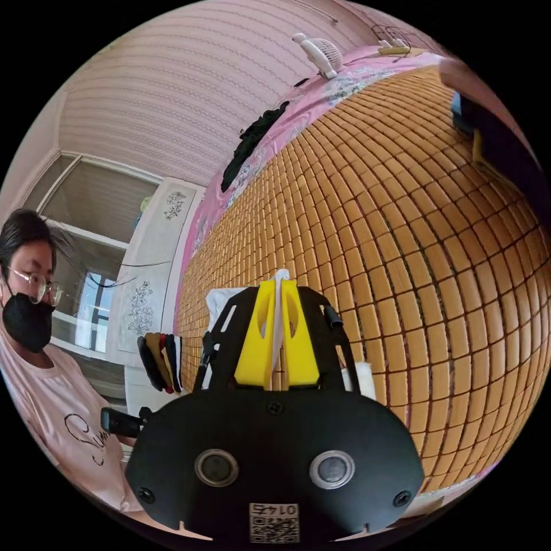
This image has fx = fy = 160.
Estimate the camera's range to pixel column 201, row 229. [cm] Approx. 114.3cm.
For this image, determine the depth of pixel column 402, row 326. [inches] Approx. 5.9in.
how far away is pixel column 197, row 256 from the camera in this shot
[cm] Approx. 103.5cm.
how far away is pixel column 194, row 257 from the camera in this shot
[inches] Approx. 43.6in.
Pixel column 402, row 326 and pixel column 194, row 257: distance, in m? Approx. 1.245m.
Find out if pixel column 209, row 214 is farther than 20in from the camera Yes.
